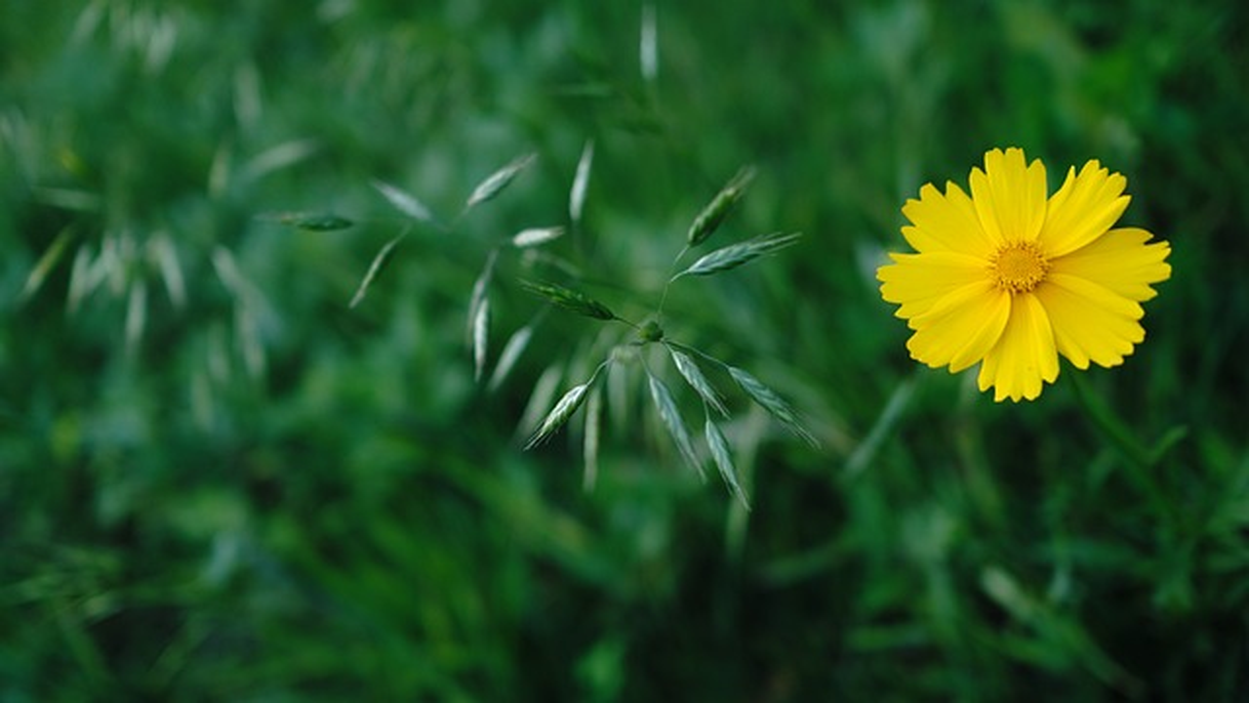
Work out how far the yellow flower is from the camera's viewpoint.
a: 2 inches b: 9 inches c: 5 inches d: 1 inch
b
Hey, which is nearer the camera, the spot at (1212, 530) or the spot at (998, 227)?
a: the spot at (998, 227) b: the spot at (1212, 530)
a
what depth is the grass spikelet at (738, 254) at
a: 10 inches b: 19 inches
a
Checking: how far is the flower petal at (1121, 262) from my camera right now?
a: 16 inches b: 9 inches
b
What distance separates the spot at (1070, 303) from the camera?
a: 9 inches b: 6 inches
a
